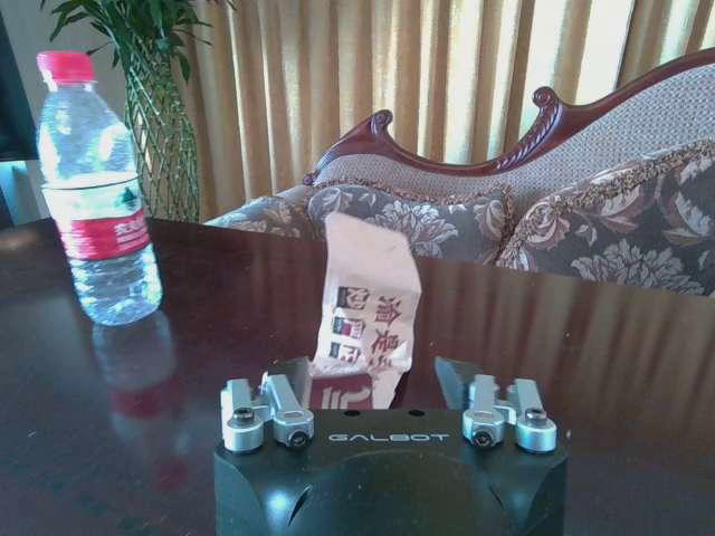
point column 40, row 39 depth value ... 209 cm
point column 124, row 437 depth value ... 25 cm
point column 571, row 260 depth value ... 121 cm
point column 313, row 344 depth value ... 34 cm
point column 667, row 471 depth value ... 22 cm
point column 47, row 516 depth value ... 21 cm
